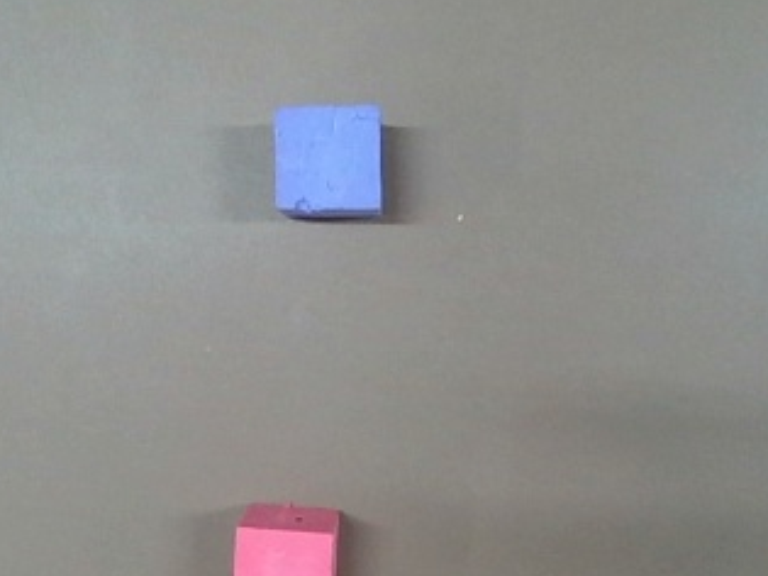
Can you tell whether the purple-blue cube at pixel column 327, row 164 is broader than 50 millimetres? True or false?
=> true
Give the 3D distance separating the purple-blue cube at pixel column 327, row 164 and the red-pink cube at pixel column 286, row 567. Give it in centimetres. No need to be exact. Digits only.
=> 24
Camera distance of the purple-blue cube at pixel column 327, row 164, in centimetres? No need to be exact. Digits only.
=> 54
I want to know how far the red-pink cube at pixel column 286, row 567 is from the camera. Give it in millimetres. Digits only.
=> 576
